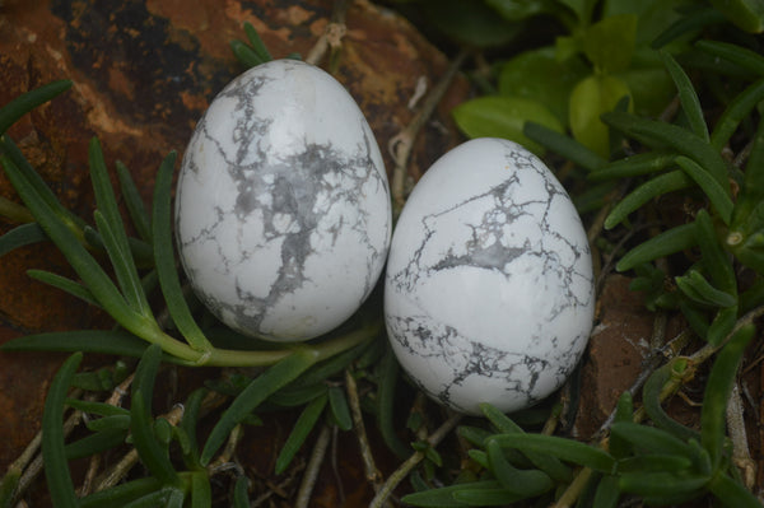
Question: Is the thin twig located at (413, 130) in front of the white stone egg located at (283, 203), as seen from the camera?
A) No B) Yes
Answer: A)

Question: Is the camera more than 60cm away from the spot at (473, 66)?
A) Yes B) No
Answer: B)

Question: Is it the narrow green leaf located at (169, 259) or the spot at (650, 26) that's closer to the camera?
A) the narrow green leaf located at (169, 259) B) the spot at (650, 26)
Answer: A)

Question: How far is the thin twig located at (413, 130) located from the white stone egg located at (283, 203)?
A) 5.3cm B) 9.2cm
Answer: A)

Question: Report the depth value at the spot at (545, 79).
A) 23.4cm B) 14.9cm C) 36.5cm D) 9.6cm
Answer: A)

